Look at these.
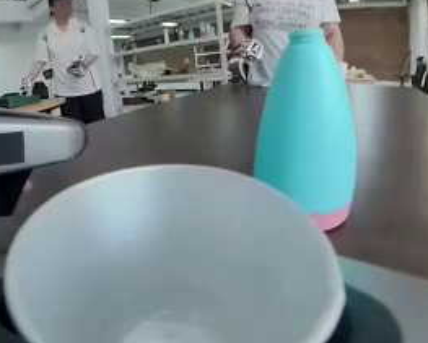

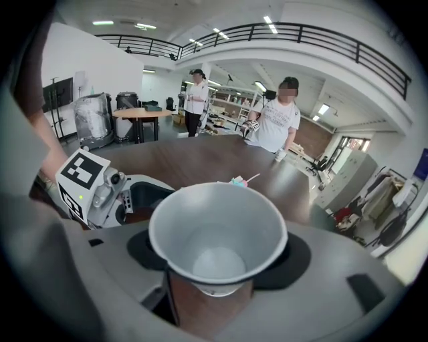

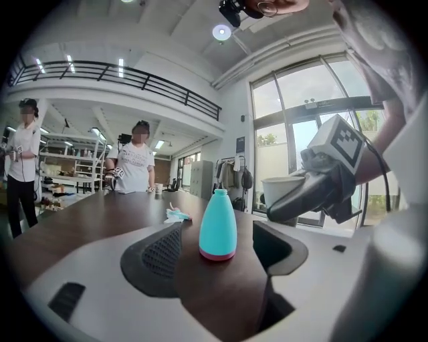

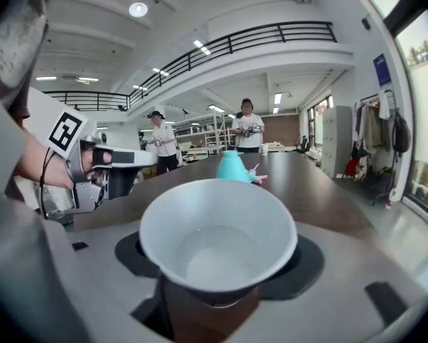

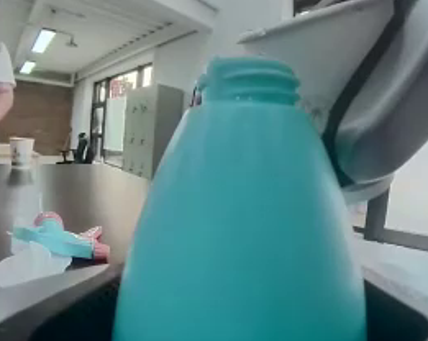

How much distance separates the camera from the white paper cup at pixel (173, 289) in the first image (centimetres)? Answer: 11.8 centimetres
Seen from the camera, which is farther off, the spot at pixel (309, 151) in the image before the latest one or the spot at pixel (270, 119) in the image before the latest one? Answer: the spot at pixel (270, 119) in the image before the latest one
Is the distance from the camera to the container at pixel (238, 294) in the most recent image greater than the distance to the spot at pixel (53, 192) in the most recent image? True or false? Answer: false
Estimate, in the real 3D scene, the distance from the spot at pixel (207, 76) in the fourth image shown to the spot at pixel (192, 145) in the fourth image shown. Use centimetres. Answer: 202.1 centimetres
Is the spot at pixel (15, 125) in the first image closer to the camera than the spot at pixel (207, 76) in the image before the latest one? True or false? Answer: true
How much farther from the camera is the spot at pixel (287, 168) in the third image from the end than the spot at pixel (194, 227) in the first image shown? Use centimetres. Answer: 197.5 centimetres
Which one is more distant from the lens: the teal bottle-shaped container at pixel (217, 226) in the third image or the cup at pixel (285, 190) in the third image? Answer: the teal bottle-shaped container
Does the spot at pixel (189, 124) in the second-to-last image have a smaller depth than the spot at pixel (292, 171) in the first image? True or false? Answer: false
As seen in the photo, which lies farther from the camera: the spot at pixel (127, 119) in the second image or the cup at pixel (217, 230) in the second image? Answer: the spot at pixel (127, 119) in the second image
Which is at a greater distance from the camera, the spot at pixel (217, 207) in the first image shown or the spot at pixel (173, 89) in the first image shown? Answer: the spot at pixel (173, 89) in the first image shown
